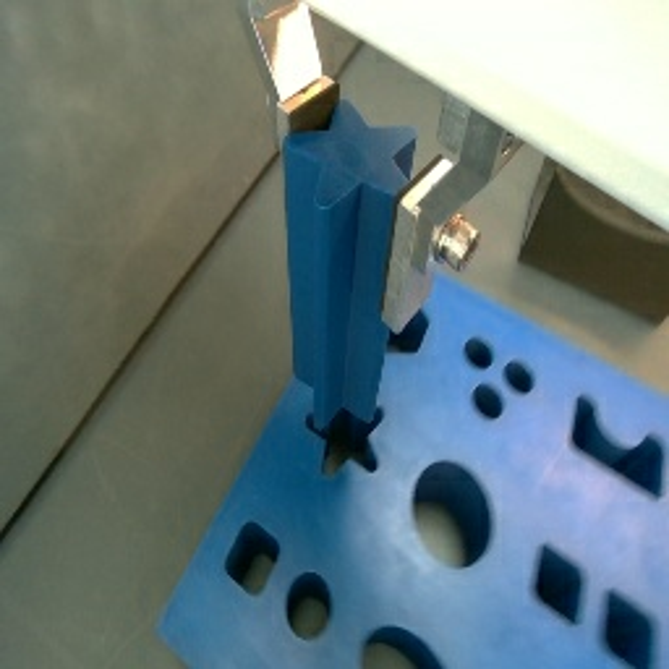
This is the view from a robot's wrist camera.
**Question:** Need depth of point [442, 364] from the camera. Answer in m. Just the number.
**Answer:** 0.255

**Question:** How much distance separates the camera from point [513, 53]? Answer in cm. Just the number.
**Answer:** 7.5

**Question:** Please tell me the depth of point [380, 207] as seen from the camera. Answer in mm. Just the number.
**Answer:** 115

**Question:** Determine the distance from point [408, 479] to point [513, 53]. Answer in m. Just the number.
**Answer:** 0.177

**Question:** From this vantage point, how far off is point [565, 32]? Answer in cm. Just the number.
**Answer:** 7.3

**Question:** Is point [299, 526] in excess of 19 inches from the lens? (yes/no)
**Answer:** no

